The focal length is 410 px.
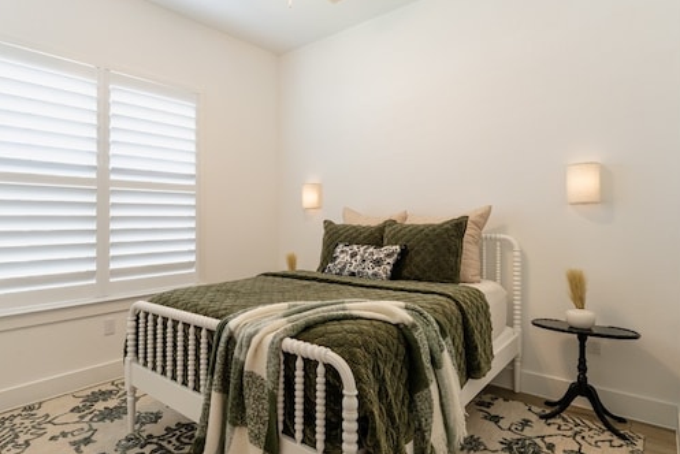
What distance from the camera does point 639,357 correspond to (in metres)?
2.64

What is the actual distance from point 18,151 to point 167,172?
110 centimetres

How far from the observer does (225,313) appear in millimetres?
1847

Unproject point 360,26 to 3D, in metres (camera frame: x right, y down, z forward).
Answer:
(0.17, -1.86, 3.91)

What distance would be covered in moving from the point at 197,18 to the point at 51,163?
1.85 m

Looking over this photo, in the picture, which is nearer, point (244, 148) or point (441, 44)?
point (441, 44)

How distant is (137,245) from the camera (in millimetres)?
3216

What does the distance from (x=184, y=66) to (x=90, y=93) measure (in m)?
0.92

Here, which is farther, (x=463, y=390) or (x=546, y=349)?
(x=546, y=349)

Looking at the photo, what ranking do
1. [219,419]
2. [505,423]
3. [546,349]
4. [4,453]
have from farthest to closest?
[546,349]
[505,423]
[4,453]
[219,419]

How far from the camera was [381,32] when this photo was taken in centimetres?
378

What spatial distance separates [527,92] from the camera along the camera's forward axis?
306 cm

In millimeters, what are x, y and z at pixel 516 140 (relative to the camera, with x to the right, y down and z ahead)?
(1257, -619, 3094)

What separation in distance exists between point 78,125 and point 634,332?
3.86 m

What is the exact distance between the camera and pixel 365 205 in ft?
12.6

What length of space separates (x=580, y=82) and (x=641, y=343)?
5.58 ft

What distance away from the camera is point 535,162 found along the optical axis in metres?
3.01

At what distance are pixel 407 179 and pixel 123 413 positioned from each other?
9.13 ft

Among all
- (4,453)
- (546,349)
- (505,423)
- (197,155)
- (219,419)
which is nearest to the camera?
(219,419)

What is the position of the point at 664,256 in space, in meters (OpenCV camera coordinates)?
(1.91, 0.18, 2.60)

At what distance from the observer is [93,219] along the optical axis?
293 centimetres

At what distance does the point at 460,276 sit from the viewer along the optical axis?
2.85 metres

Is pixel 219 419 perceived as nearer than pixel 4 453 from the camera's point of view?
Yes
